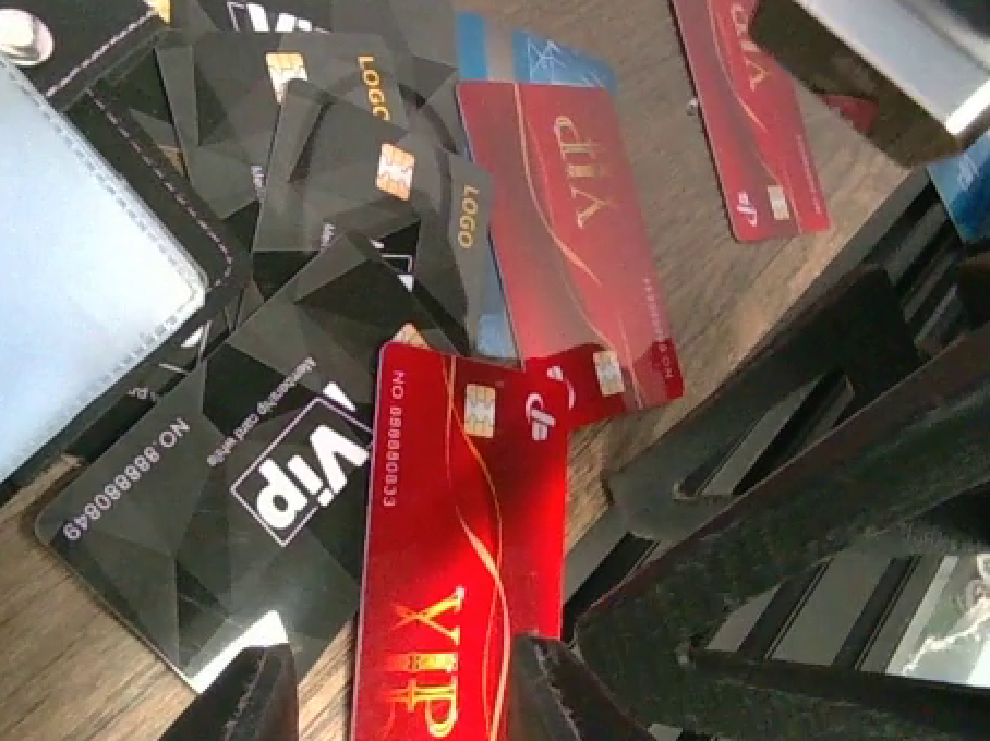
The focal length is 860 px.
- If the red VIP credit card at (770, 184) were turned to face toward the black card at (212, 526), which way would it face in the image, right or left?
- left
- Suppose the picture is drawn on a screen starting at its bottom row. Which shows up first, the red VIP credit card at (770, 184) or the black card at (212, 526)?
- the black card
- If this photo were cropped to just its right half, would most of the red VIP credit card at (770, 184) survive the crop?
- yes
